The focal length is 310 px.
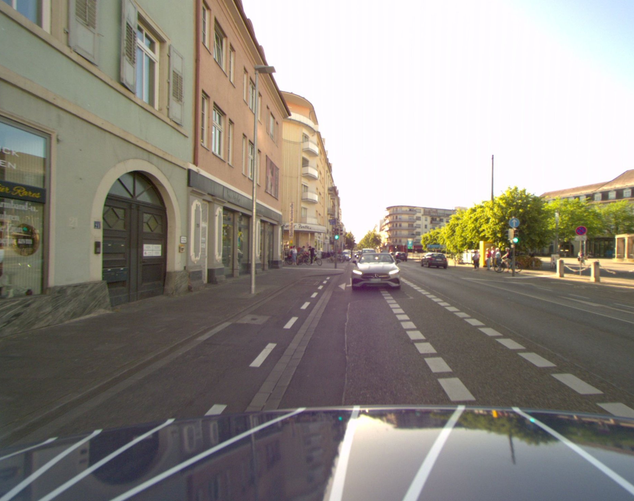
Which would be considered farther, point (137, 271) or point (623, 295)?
point (623, 295)

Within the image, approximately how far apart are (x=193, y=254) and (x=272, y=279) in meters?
5.28

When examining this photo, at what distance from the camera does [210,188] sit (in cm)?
1145

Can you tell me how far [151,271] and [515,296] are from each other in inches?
464

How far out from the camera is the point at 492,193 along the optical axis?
28068mm

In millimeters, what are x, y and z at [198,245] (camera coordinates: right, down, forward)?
(-3719, -174, 10614)

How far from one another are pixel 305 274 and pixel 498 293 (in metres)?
10.3

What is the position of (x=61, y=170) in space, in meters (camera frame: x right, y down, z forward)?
(-4.46, -1.41, 6.17)

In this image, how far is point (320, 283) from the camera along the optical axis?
576 inches

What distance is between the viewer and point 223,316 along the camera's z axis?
24.9ft

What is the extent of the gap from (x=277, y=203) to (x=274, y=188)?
1.25 m

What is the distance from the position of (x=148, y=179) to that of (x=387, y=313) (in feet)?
23.0

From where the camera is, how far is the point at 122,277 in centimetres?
790

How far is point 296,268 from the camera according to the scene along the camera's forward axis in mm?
23643

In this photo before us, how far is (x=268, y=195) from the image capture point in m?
19.2

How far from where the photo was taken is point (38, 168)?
579cm

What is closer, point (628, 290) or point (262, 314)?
point (262, 314)

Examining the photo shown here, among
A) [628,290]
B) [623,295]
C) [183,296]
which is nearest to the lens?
[183,296]

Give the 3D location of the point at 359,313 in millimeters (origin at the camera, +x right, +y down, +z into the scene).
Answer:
(1193, 1660, 8138)

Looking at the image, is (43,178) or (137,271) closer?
(43,178)

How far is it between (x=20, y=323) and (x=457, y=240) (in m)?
39.2

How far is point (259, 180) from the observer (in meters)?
17.6

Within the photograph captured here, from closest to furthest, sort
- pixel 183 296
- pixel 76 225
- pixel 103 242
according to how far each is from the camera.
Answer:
pixel 76 225, pixel 103 242, pixel 183 296
